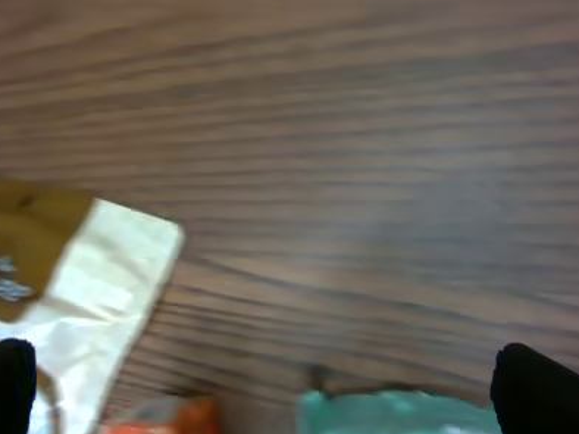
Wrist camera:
Was the camera aimed too far right to have the teal packet located at x=384, y=424 centred?
Answer:
no
If the image were flipped left-to-right, on which side of the teal packet located at x=384, y=424 would the orange snack packet located at x=169, y=430 be, left or right?
Answer:
right
